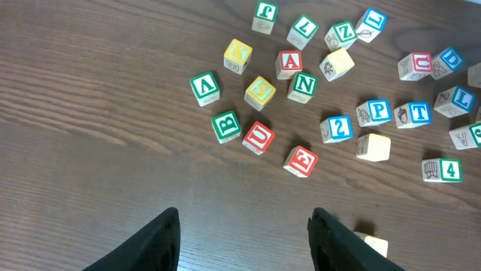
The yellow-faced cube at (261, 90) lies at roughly 31.9 cm from the camera.
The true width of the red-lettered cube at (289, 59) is 3.7 cm.
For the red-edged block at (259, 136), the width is 3.0 cm.
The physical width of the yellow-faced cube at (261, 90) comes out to 3.1 cm.
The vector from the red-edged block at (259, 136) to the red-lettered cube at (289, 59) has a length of 11.6 cm.
